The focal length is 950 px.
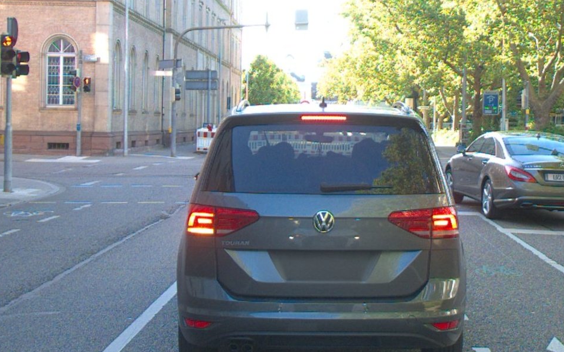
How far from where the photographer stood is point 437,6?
5802 centimetres

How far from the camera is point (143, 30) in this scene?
146ft

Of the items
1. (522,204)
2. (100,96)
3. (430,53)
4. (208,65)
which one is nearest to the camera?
(522,204)

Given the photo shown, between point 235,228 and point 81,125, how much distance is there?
33.4 meters

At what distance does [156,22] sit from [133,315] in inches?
1607

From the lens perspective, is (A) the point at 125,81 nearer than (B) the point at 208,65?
Yes

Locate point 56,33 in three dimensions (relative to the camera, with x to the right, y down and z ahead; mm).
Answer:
(-8892, -5385, 38039)

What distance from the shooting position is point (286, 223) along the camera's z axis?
5292 mm

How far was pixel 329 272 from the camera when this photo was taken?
5.36 meters

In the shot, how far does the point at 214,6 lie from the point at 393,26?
13.0 m

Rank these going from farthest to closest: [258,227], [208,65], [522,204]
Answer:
[208,65]
[522,204]
[258,227]

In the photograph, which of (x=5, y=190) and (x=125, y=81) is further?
(x=125, y=81)

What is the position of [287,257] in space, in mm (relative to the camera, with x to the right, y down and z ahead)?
(32, 438, 5429)

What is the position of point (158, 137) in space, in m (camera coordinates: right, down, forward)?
(-6.24, -1.91, 48.77)

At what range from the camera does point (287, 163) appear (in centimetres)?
557

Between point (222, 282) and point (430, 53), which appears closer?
point (222, 282)

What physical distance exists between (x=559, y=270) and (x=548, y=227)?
4.58 metres

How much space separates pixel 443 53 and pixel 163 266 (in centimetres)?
5755

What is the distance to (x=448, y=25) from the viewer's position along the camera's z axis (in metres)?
60.4

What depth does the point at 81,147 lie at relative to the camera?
3795cm

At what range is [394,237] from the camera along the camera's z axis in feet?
17.4

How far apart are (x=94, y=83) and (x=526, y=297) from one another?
103 ft

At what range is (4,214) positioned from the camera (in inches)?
638
